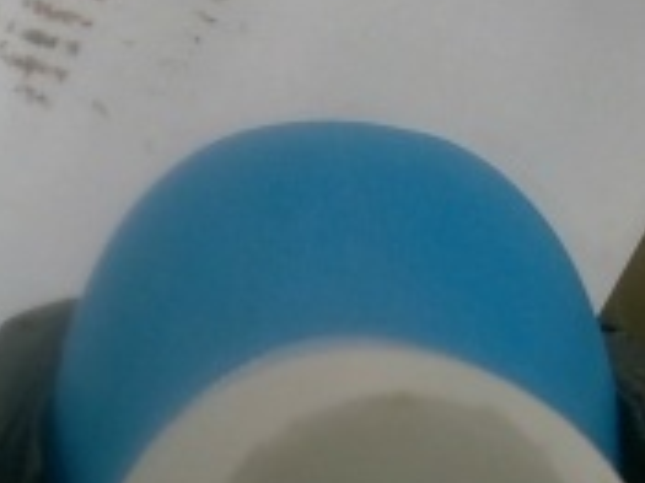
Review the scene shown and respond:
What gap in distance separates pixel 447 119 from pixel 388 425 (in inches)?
10.35

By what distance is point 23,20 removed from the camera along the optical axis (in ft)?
1.009

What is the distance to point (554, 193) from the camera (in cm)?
31.6

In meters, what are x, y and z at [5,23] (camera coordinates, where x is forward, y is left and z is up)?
(0.307, 0.124, 0.085)

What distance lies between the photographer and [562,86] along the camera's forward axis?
12.50 inches

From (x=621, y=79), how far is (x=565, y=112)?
0.024 m

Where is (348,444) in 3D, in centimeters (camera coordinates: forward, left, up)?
(6.1, -0.2, -1.6)

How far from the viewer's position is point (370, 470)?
61mm

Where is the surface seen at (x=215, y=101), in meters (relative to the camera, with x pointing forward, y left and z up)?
(0.310, 0.042, 0.053)

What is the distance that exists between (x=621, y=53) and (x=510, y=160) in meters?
0.056

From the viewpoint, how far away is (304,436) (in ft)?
0.200

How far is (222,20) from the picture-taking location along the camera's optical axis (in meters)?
0.311

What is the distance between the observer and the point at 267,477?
0.060m

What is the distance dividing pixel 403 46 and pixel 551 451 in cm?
26.6

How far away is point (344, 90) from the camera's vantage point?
313 mm

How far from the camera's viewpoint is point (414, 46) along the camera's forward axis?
1.033 feet

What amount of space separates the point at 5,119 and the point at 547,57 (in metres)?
0.208

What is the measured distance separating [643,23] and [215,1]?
0.525ft
